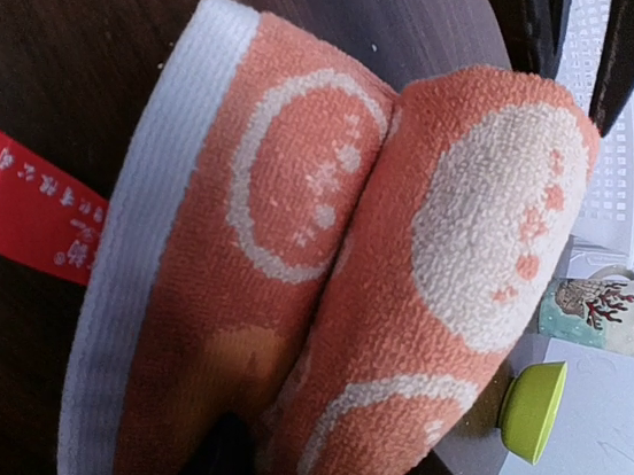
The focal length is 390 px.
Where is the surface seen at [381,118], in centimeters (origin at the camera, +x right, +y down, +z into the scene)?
(1.4, -2.6, 8.2)

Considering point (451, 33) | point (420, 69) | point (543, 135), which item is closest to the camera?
point (543, 135)

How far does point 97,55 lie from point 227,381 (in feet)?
0.252

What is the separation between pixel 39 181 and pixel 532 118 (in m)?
0.096

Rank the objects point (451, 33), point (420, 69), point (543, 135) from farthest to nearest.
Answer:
1. point (451, 33)
2. point (420, 69)
3. point (543, 135)

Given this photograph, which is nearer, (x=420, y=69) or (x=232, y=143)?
(x=232, y=143)

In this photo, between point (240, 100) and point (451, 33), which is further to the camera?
point (451, 33)

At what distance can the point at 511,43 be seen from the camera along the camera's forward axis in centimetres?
7.0

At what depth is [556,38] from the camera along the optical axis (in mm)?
72

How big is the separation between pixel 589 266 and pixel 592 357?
226 millimetres

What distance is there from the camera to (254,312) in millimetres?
78

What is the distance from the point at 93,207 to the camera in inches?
2.85

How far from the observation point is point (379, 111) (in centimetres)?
8.1

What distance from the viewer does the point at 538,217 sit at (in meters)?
0.063

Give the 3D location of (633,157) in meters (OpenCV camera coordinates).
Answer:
(0.286, -0.068, 0.265)

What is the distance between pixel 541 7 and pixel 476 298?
0.208 feet

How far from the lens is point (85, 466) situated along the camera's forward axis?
2.56 inches

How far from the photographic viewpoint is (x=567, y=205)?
0.064 m

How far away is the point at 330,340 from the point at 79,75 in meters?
0.076

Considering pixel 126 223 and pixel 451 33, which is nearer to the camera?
pixel 126 223

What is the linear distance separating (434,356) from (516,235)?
0.025 m

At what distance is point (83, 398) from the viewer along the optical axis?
0.216 ft

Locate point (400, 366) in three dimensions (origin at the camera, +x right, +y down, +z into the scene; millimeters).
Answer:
(14, 22, 63)
